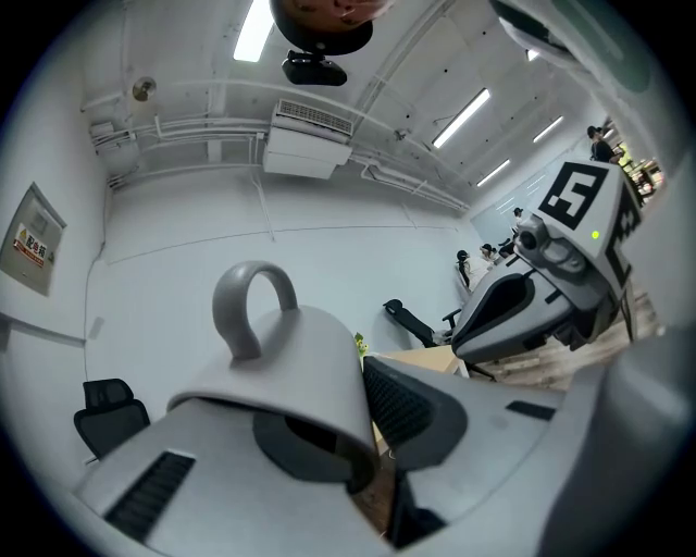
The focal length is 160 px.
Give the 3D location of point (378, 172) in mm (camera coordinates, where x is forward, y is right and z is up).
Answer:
(2063, 403, 1495)

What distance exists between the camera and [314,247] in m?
1.609

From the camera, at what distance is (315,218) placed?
176.5cm

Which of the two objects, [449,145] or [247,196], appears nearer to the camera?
[247,196]

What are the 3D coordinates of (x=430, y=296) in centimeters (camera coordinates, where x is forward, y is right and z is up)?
(224.9, 116.2, -26.4)

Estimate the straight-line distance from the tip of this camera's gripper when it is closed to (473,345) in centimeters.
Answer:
11.1

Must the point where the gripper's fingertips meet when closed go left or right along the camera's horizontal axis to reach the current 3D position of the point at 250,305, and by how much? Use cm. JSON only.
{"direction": "left", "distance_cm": 75.9}

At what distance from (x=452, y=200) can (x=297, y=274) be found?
4.389 m

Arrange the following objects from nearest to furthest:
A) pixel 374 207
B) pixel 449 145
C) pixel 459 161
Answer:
pixel 374 207, pixel 449 145, pixel 459 161

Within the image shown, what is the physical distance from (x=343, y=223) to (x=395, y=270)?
2.908 ft

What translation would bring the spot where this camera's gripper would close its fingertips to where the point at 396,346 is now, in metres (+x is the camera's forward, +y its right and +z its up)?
(1.519, 0.478, -0.668)

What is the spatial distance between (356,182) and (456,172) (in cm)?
243.2

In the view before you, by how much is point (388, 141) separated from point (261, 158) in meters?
2.176

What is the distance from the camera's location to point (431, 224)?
3.308 m

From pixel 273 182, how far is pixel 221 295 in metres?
2.143

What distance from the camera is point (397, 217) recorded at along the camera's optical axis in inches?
105.08

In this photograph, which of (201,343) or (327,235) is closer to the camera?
(201,343)

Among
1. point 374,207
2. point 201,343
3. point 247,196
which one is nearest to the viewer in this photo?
point 201,343

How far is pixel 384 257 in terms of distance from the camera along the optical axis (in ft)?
6.785

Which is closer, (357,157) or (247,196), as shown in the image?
(247,196)

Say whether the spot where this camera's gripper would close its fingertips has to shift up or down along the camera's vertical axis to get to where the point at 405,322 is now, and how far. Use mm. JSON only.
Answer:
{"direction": "down", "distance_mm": 349}

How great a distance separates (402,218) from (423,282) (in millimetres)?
1220

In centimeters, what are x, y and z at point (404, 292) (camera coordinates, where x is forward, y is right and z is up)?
(200.4, 67.5, -17.3)

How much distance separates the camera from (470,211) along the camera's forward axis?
4.658m

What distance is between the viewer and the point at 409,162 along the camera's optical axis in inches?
106.76

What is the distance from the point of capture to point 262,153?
1.471 metres

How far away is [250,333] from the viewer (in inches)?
2.65
